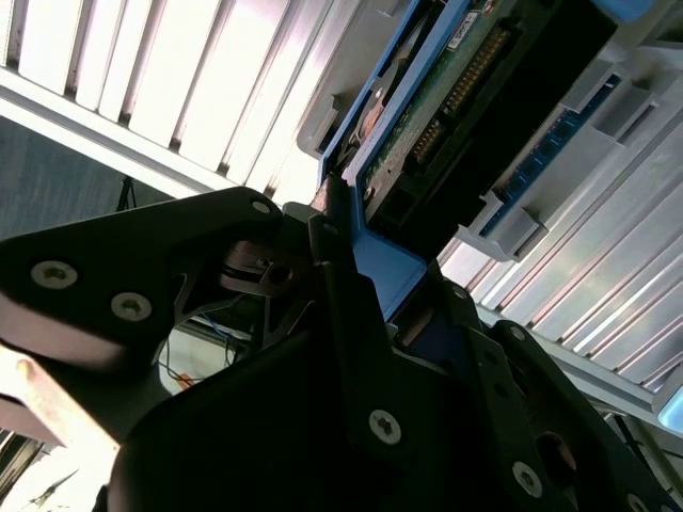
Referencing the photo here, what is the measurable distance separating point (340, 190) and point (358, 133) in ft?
0.237

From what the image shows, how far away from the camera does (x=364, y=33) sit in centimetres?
27.6

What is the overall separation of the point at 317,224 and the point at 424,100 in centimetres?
5.2

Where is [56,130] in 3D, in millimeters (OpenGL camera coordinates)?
(-216, 93, -317)

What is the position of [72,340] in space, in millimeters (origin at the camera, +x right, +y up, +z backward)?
(-41, -13, -63)

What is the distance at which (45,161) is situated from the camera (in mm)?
1184

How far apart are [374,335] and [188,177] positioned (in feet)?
0.975

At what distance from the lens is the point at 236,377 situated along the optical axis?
2.72 inches

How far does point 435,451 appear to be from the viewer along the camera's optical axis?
2.83 inches

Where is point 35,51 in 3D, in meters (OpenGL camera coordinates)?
(-0.211, 0.140, -0.290)

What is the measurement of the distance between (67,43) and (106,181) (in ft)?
3.433

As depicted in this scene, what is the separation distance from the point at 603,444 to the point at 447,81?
95mm

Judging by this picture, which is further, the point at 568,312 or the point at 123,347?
the point at 568,312

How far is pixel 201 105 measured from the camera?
0.308m

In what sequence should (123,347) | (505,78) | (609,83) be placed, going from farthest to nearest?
(609,83) > (505,78) > (123,347)

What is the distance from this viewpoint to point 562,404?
0.326 feet

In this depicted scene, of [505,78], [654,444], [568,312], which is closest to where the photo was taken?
[505,78]

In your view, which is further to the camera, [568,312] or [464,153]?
[568,312]

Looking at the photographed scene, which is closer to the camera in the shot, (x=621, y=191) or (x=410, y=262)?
(x=410, y=262)

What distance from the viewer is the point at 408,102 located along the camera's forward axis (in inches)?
5.65

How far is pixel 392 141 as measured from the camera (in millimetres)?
144

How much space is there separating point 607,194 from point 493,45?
0.295 m

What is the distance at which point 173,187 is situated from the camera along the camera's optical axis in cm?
34.0
